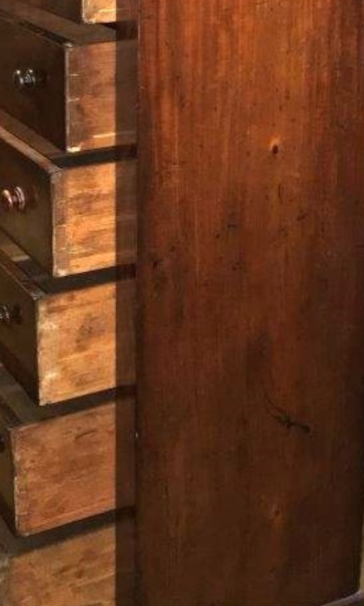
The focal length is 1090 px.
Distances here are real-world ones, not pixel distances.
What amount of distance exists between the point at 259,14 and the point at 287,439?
63 centimetres

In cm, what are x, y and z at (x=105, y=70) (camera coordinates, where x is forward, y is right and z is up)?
(130, -9, 28)

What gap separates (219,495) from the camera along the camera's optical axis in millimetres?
1593

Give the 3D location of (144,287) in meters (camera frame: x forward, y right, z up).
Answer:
(1.39, -0.05, 0.02)

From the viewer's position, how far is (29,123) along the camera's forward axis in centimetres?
143

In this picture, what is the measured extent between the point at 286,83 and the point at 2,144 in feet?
1.31

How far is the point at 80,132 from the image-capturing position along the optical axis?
4.32 feet

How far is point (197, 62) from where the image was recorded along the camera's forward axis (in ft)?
4.26

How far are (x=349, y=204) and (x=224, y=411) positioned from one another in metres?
0.34

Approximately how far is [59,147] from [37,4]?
194mm

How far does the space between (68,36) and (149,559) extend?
0.73 metres

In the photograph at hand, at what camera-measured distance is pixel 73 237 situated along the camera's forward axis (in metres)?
1.37

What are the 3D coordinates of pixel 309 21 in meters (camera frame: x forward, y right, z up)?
(1.35, 0.16, 0.35)

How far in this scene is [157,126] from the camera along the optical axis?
4.29 ft

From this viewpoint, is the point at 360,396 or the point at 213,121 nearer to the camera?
the point at 213,121

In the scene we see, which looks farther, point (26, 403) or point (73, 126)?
point (26, 403)

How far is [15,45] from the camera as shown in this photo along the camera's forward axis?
143 cm

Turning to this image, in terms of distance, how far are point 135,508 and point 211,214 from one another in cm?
43

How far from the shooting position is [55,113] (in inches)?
52.4

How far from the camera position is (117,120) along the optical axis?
1.33m

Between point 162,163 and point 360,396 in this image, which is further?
point 360,396
